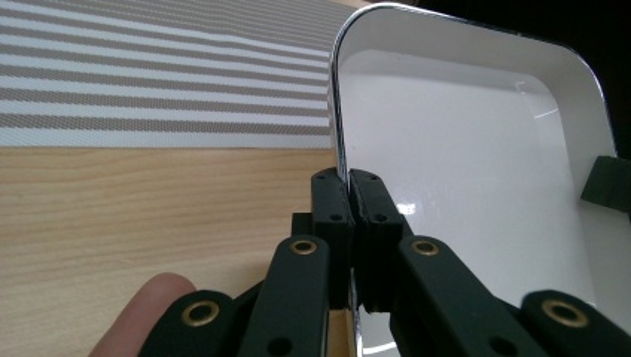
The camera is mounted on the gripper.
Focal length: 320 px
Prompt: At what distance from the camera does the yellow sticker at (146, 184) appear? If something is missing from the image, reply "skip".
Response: skip

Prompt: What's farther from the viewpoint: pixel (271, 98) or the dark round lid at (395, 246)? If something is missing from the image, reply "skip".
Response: skip

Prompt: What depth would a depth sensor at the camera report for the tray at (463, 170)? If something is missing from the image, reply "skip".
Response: 0.172 metres.

